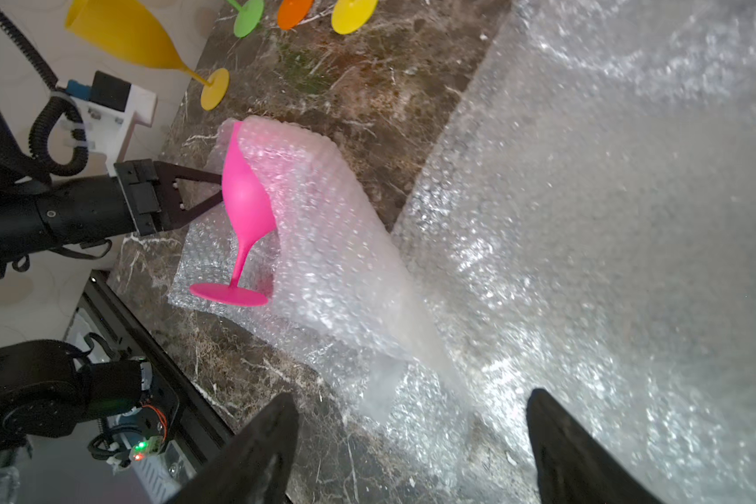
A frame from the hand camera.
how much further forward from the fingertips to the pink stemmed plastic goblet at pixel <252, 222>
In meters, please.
around 0.207m

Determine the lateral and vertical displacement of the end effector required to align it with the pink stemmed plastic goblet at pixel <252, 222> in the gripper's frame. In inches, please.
left by 6.3in; down by 1.2in

